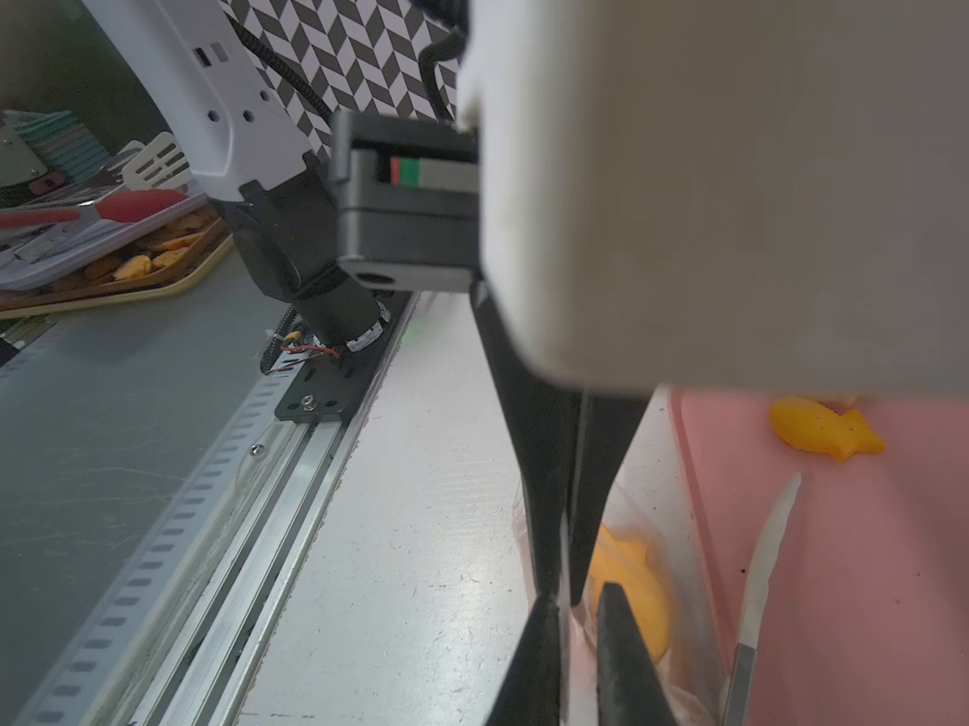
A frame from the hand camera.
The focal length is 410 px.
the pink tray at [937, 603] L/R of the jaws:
Right.
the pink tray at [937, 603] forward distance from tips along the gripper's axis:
3 in.
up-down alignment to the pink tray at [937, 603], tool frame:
4 in down.
